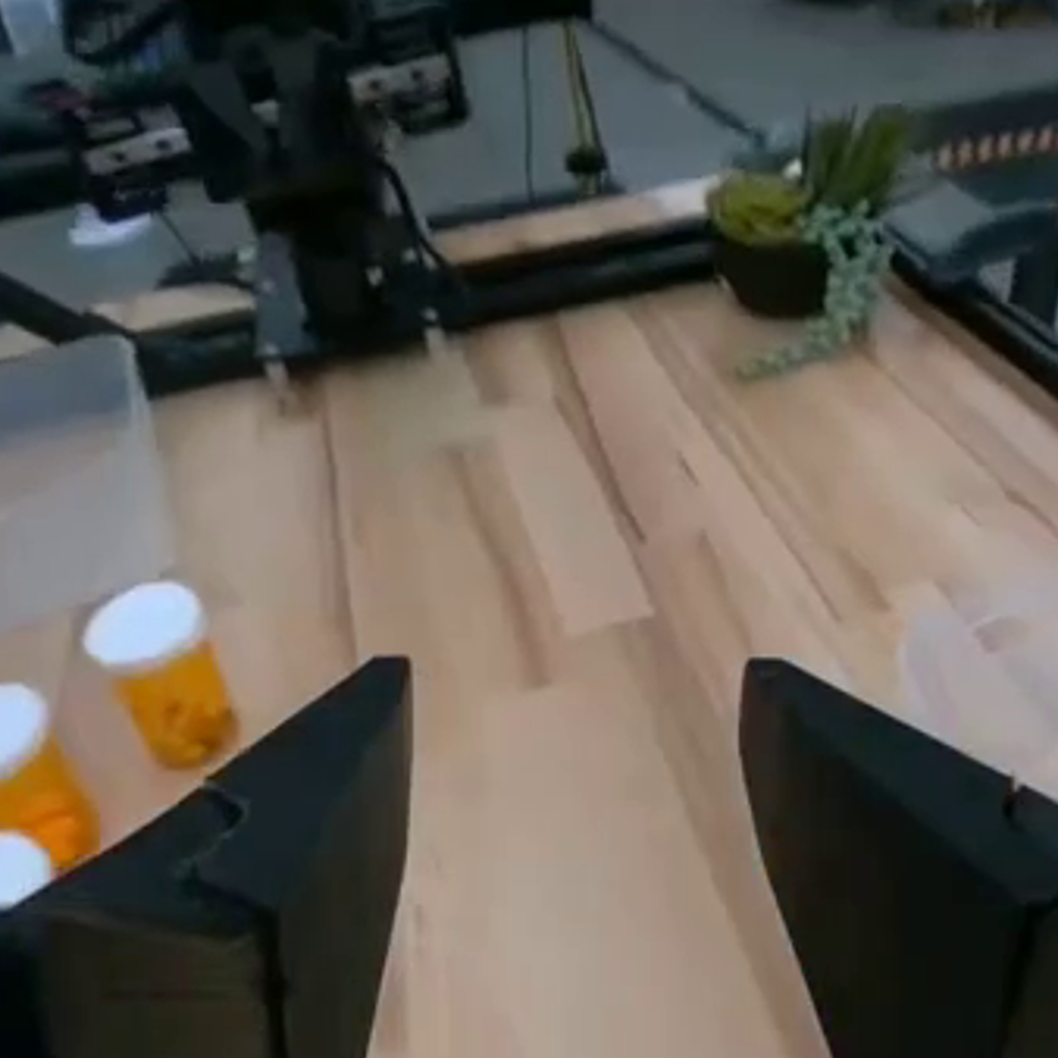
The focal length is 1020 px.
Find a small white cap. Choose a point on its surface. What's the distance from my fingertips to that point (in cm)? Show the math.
Where the fingertips would meet: at (594, 698), depth ~ 10.9 cm
Small white cap: at (148, 624), depth ~ 39.1 cm
Forward = object depth - fingertip depth = 39.1 - 10.9 = 28.2 cm
Right of the fingertips ~ -14.4 cm
Down from the fingertips ~ 2.0 cm
Straight-line distance = sqrt(forward**2 + right**2 + down**2) = sqrt(28.2**2 + (-14.4)**2 + 2.0**2) = 31.7 cm
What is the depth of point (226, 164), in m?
0.460
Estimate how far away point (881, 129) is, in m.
0.595
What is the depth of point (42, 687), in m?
0.471
